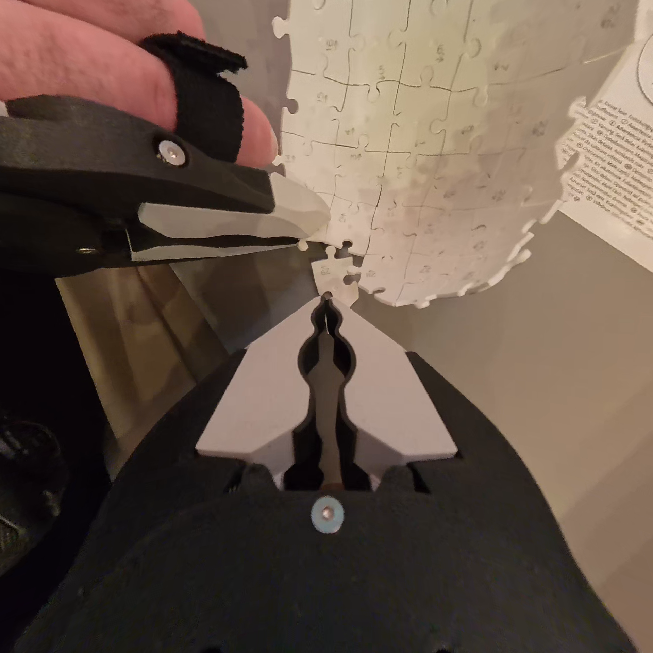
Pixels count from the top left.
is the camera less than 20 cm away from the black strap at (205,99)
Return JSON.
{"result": true}
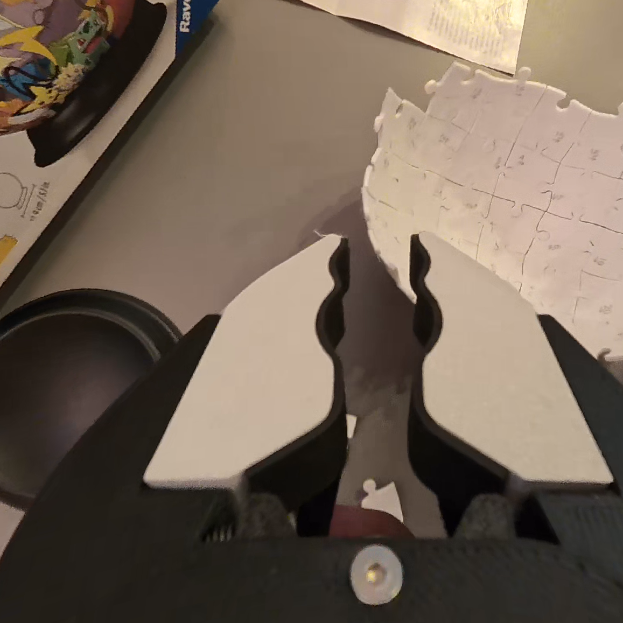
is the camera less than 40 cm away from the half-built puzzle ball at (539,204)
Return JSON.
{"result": true}
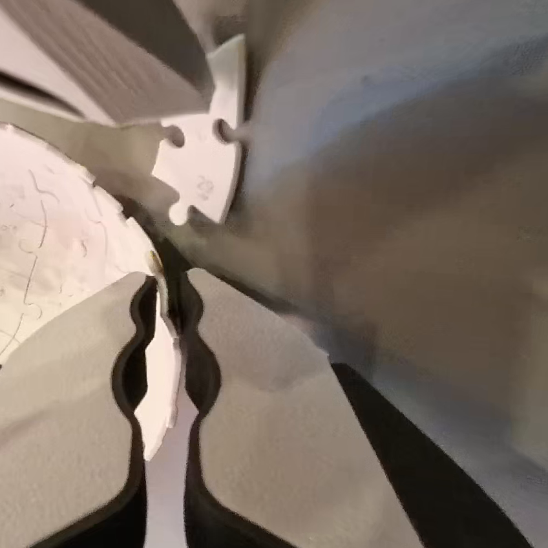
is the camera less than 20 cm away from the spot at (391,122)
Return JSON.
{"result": true}
